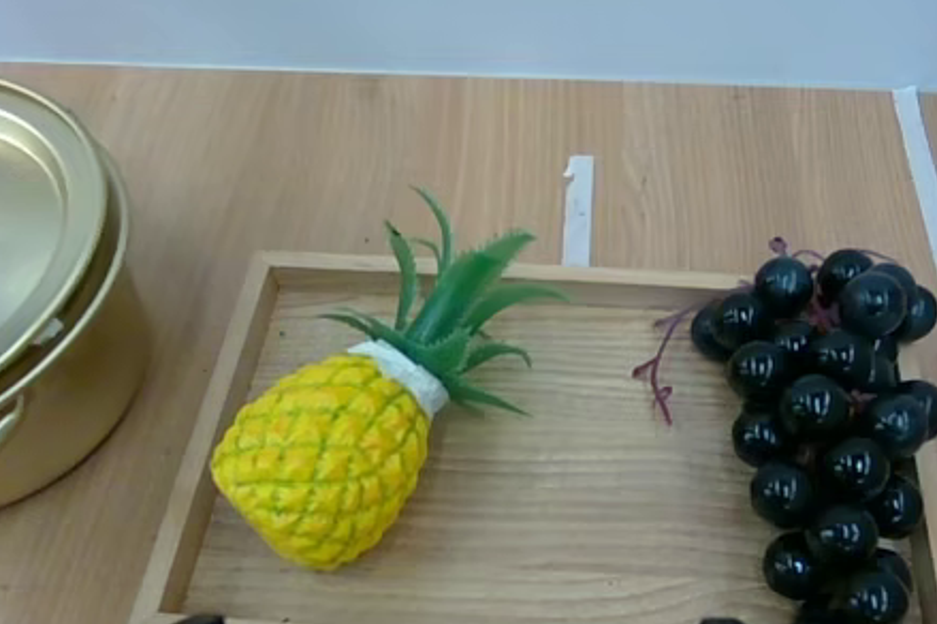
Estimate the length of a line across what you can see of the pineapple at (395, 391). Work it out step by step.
Actual size: about 12.5 cm
Edge pixels: (271, 548), (522, 231)
Size in pixels = sqrt((522 - 271)^2 + (548 - 231)^2) = 404 px
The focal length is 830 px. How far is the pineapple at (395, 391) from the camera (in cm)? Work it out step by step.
Depth = focal length * actual size / size in pixels = 830 * 12.5 / 404 = 25.7 cm
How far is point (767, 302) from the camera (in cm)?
29.7
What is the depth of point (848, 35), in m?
0.40
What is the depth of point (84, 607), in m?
0.28
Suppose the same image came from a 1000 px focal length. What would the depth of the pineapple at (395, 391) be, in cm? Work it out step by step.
Depth = focal length * actual size / size in pixels = 1000 * 12.5 / 404 = 30.9 cm
